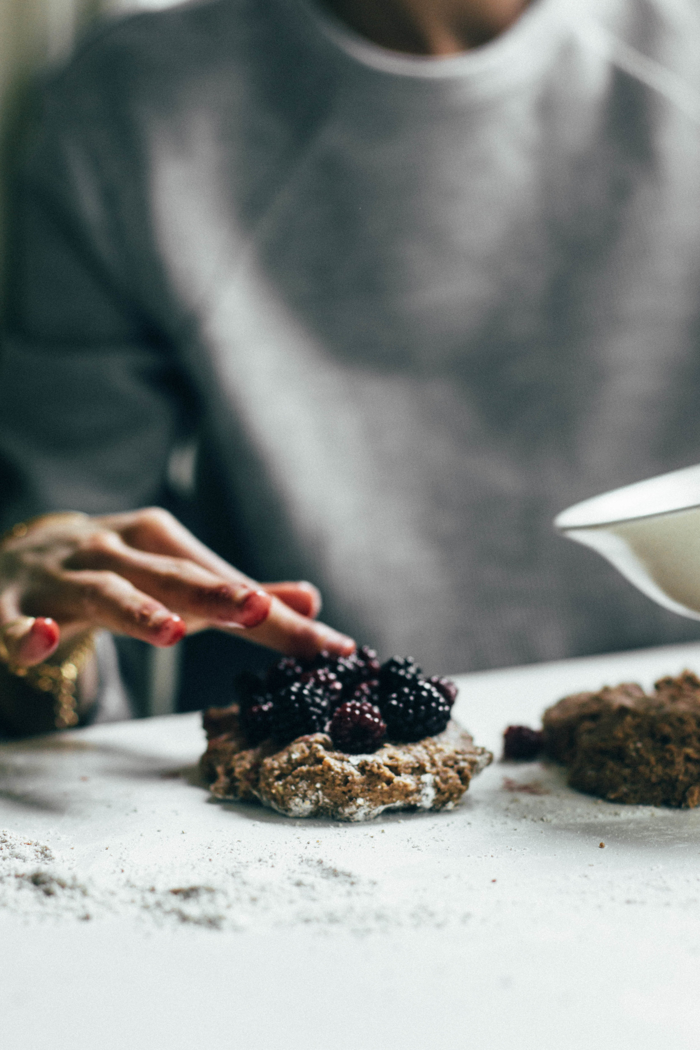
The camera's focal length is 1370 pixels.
> Camera distance of point (437, 813) (cm)? Answer in JSON.
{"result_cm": 43}
> Can you tell how far the pile of blackberry seen at (343, 700) is from the camera (cm)? Answer in JSON.
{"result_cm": 46}
> Between the blackberry seen at (415, 712) and point (650, 203), what's the distance (cm)? Answer in JSON.
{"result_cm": 43}
> Tell me how far into the scene the gold bracelet seen at (60, 679) sits, measured from the camera. (Unit: cm) Answer in JSON.
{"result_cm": 57}
> Hey, which is nearer the camera, the blackberry seen at (415, 712) or point (650, 203)? Answer in JSON.
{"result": "blackberry seen at (415, 712)"}
> Say the depth of the dough mound seen at (339, 772). (Unit: cm) Answer in JSON.
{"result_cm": 42}
